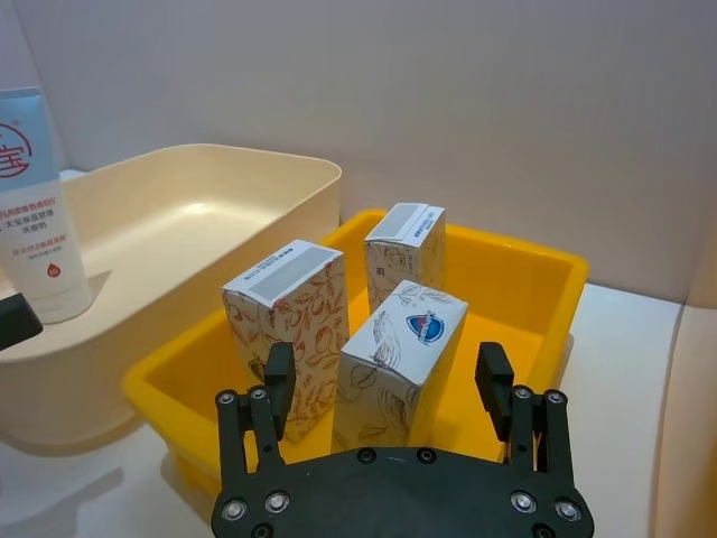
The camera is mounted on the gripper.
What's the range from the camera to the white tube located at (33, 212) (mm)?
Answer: 326 millimetres
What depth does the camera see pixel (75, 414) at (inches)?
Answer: 9.5 inches
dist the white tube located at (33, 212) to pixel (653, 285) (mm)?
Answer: 509 millimetres
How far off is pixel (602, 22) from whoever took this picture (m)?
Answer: 0.314 metres
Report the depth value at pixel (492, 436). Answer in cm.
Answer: 25.6 centimetres
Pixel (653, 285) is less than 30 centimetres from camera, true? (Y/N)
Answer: N
